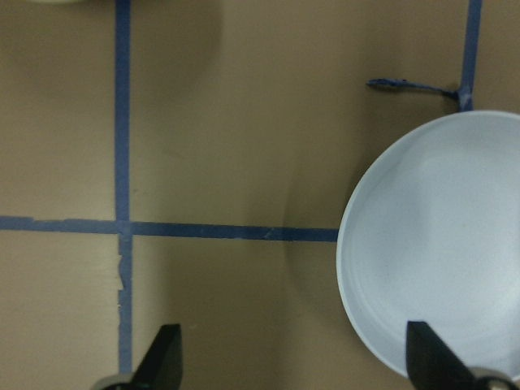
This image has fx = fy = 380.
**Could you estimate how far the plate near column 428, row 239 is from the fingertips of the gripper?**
170 mm

